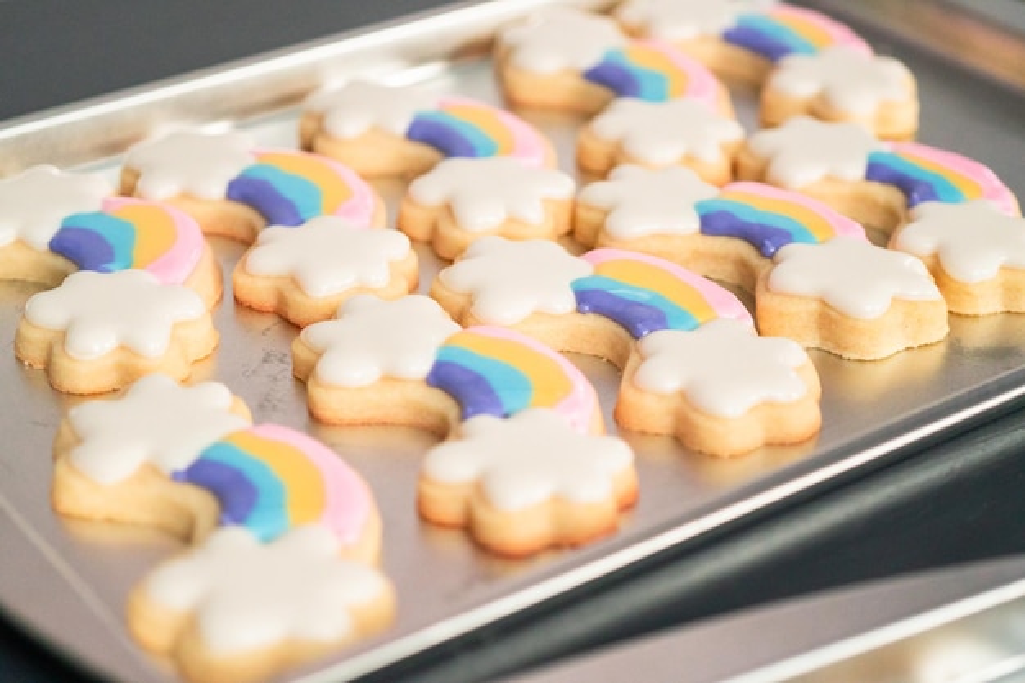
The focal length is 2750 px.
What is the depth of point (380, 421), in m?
0.597
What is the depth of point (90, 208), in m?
0.654
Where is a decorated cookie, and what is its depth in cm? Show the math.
Position in the image: (578, 294)
Endpoints: (434, 284), (745, 310)
Apparent size = sqrt((745 - 434)^2 + (310 - 284)^2) = 312 px
Real size ≈ 7.1 cm
Distance = focal length * real size / apparent size = 2750 * 7.1 / 312 = 62.6 cm
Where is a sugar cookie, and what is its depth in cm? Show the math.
Position in the image: (113, 330)
Endpoints: (15, 338), (212, 325)
Apparent size = sqrt((212 - 15)^2 + (338 - 325)^2) = 197 px
Real size ≈ 4.4 cm
Distance = focal length * real size / apparent size = 2750 * 4.4 / 197 = 61.4 cm
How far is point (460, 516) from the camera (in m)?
0.562
